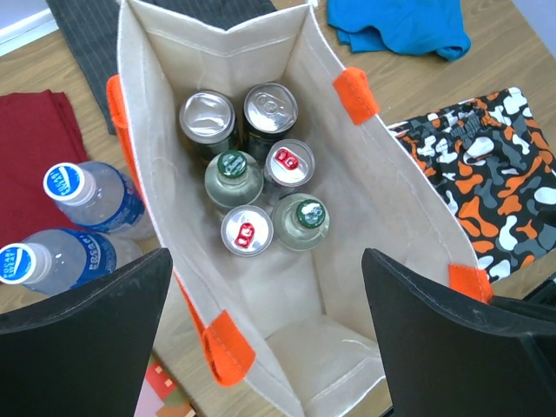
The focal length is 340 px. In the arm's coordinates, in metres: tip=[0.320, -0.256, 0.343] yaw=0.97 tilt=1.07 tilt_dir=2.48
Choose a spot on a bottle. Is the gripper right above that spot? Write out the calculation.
Bottle: at (97, 197)
Going straight down, the gripper lands at: (248, 270)
Gap right in the image: about -0.132 m
Gap up in the image: about 0.057 m
Image right, in the arm's axes = (cos(yaw), sin(yaw)) = (cos(0.97), sin(0.97)) = (0.565, 0.825)
Image up, in the arm's axes = (-sin(yaw), cos(yaw)) = (-0.825, 0.565)
Move = gap right * image right + gap up * image up = -0.132 * (0.565, 0.825) + 0.057 * (-0.825, 0.565) = (-0.122, -0.077) m
Target = tip + move = (0.320, -0.256) + (-0.122, -0.077) = (0.198, -0.333) m
Length of the move = sqrt((-0.122)^2 + (-0.077)^2) = 0.144 m
Lined up (within 0.02 m)? 0.144 >= 0.02, so no
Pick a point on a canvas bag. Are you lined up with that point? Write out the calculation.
Canvas bag: at (282, 316)
Going straight down, the gripper lands at: (248, 270)
Gap right in the image: about 0.048 m
Gap up in the image: about -0.061 m
Image right, in the arm's axes = (cos(yaw), sin(yaw)) = (cos(0.97), sin(0.97)) = (0.565, 0.825)
Image up, in the arm's axes = (-sin(yaw), cos(yaw)) = (-0.825, 0.565)
Move = gap right * image right + gap up * image up = 0.048 * (0.565, 0.825) + (-0.061) * (-0.825, 0.565) = (0.077, 0.005) m
Target = tip + move = (0.320, -0.256) + (0.077, 0.005) = (0.397, -0.251) m
Length of the move = sqrt(0.077^2 + 0.005^2) = 0.077 m
Lined up (within 0.02 m)? 0.077 >= 0.02, so no
